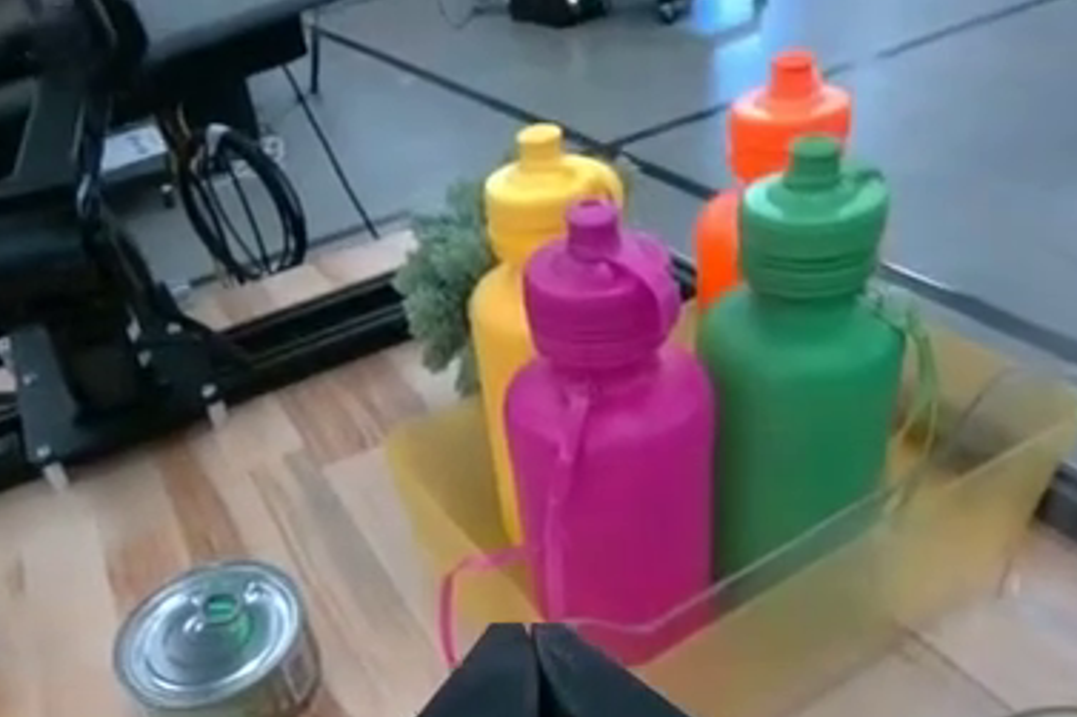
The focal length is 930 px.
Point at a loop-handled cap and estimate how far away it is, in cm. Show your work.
Position in the image: (601, 295)
Edge pixels: (549, 362), (647, 235)
Size in pixels = √((647 − 549)² + (362 − 235)²) = 160 px
Physical size ≈ 4.9 cm
Distance = focal length × physical size ÷ size in pixels = 930 × 4.9 ÷ 160 = 28.5 cm
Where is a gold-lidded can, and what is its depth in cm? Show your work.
Position in the image: (215, 641)
Edge pixels: (138, 705), (304, 610)
Size in pixels = √((304 − 138)² + (705 − 610)²) = 191 px
Physical size ≈ 7.8 cm
Distance = focal length × physical size ÷ size in pixels = 930 × 7.8 ÷ 191 = 38.0 cm
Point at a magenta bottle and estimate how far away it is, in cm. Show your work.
Position in the image: (607, 407)
Edge pixels: (509, 432), (712, 432)
Size in pixels = 712 − 509 = 203 px
Physical size ≈ 6.8 cm
Distance = focal length × physical size ÷ size in pixels = 930 × 6.8 ÷ 203 = 31.2 cm
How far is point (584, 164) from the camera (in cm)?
34.9
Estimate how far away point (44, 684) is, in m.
0.446
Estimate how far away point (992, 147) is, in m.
2.806
